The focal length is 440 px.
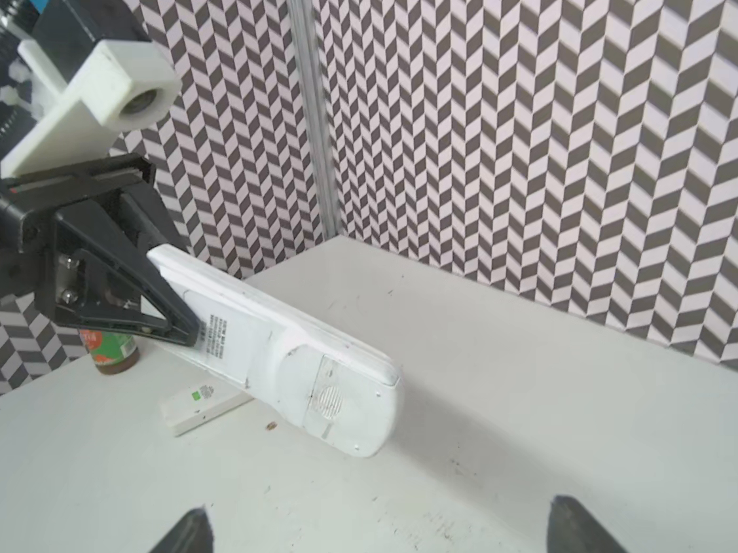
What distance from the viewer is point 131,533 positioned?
314mm

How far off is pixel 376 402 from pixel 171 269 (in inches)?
4.35

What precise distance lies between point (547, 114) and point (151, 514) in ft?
1.777

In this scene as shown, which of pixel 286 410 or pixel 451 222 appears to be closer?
pixel 286 410

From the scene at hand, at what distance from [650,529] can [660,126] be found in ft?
1.158

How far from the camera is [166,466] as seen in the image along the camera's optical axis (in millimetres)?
357

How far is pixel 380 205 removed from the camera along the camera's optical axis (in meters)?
0.777

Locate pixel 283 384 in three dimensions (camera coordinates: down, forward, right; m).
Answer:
(0.044, 0.187, -0.036)

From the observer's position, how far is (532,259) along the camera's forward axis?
0.578m

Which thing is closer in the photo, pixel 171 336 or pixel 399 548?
pixel 171 336

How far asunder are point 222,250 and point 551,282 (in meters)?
0.559

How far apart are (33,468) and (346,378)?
377 millimetres

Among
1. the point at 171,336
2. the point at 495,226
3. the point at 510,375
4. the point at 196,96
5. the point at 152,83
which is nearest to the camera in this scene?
the point at 152,83

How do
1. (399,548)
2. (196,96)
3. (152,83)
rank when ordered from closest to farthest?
(152,83)
(399,548)
(196,96)

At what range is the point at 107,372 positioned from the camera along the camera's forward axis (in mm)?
473

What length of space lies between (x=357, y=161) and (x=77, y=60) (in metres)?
0.622

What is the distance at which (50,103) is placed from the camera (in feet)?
0.616

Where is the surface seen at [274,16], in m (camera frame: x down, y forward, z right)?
(-0.396, 0.712, -0.151)

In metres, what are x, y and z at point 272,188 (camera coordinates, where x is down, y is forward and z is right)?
(-0.155, 0.827, -0.180)

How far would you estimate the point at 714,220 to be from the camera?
1.418 feet

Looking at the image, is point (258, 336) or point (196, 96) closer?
point (258, 336)

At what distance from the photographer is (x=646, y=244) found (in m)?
0.477

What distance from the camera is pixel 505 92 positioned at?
0.540m
